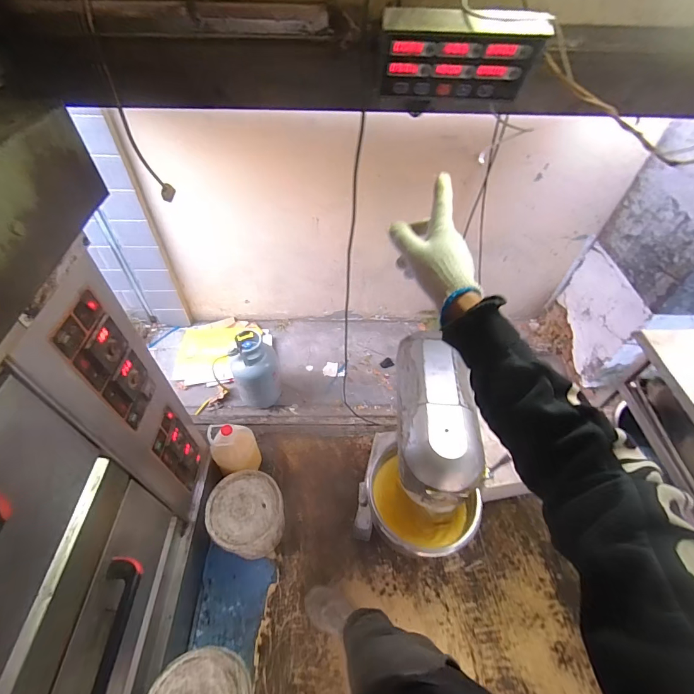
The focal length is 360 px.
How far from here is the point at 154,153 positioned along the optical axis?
1.946 m

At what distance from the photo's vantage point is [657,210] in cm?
205.2

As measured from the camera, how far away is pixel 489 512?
141.0 cm

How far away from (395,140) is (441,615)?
229.4cm

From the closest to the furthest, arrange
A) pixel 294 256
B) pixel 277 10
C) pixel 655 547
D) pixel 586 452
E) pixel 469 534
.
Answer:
1. pixel 655 547
2. pixel 586 452
3. pixel 277 10
4. pixel 469 534
5. pixel 294 256

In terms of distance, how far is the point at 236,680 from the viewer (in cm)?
94.8

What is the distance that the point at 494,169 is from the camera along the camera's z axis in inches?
80.14

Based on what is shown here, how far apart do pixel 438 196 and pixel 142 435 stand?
0.886 meters

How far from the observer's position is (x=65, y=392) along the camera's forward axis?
26.97 inches

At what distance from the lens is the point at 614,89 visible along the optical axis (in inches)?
25.17

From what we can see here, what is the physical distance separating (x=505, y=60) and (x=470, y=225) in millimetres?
1915

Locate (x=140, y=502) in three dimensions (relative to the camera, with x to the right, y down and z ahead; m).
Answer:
(-0.534, 0.401, 0.939)

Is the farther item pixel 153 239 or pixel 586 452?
pixel 153 239

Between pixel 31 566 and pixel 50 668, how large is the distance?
0.678 ft

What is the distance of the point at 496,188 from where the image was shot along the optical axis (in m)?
2.129

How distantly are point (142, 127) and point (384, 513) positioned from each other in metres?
2.139

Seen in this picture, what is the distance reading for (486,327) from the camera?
39.2 cm

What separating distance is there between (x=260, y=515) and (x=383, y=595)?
503 millimetres

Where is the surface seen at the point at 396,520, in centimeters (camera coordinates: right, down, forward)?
(16.1, 56.3, 118.9)

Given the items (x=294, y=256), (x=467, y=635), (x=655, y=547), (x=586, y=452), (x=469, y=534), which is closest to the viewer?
(x=655, y=547)

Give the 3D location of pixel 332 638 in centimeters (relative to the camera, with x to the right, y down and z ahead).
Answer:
(-4.7, 92.1, 116.4)

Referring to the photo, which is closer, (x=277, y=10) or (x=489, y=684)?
(x=277, y=10)

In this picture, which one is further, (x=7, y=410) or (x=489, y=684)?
(x=489, y=684)
